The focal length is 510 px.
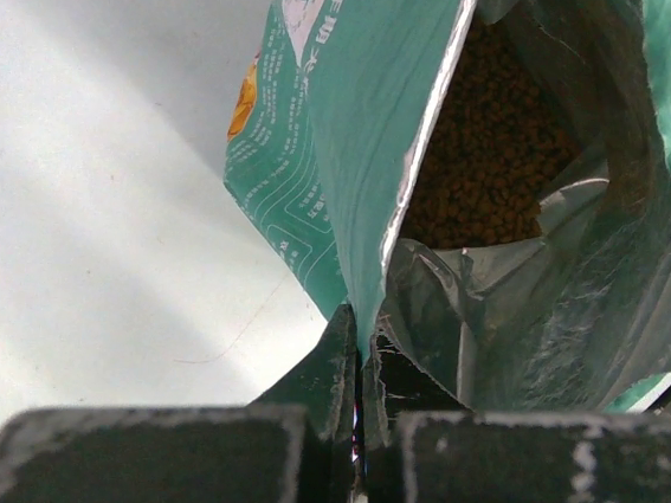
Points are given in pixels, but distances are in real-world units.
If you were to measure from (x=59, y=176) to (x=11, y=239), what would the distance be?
0.071m

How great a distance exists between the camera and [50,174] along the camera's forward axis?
0.462m

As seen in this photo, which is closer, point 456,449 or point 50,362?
point 456,449

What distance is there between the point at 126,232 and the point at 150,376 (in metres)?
0.130

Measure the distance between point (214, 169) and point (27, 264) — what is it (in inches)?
7.39

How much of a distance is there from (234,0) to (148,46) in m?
0.085

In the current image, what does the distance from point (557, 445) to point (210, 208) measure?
1.446 feet

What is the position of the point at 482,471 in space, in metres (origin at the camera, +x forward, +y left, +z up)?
(0.031, -0.009, -0.014)

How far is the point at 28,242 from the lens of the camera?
46.6cm

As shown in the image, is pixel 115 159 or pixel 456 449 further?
pixel 115 159

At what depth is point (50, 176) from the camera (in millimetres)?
462

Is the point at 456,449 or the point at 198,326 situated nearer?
the point at 456,449

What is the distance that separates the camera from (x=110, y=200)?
45.9 cm

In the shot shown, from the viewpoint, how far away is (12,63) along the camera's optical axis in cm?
46.2

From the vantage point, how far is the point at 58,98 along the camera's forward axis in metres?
0.459

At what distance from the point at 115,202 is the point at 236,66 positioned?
0.159 m

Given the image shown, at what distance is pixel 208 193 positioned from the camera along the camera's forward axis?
1.482 feet

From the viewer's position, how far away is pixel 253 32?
443 millimetres

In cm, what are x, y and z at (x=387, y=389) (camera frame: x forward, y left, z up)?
(8.6, -0.9, -2.4)

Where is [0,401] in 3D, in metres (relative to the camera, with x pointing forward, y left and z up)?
(0.474, 0.301, -0.135)

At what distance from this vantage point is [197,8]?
44.7 centimetres
